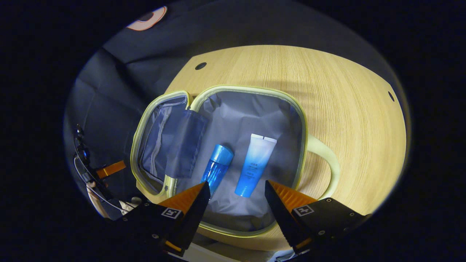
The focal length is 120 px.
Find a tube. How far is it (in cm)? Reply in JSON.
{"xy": [255, 164], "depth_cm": 19.8}
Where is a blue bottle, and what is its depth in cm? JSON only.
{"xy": [216, 168], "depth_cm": 20.6}
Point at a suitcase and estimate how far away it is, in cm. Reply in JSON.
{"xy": [233, 108], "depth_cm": 25.9}
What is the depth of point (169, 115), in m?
0.305
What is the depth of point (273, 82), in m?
0.265
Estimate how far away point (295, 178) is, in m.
0.141
